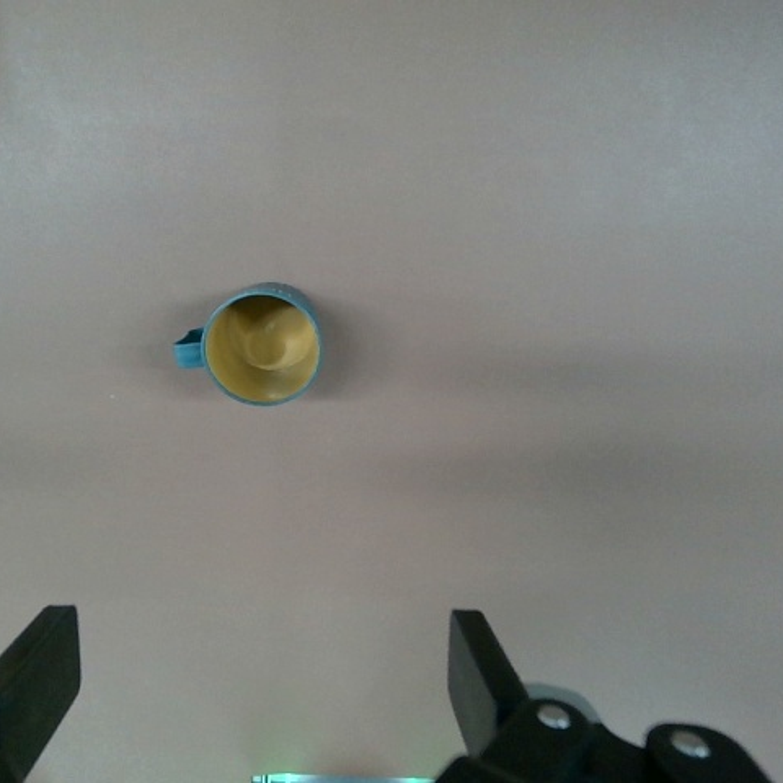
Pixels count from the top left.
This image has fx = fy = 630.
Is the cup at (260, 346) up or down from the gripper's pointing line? Move the gripper up.
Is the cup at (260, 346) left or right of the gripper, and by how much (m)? From here, 0.03 m to the left.
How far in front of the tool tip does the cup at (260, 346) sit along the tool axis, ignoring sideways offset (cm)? About 38 cm, forward only.
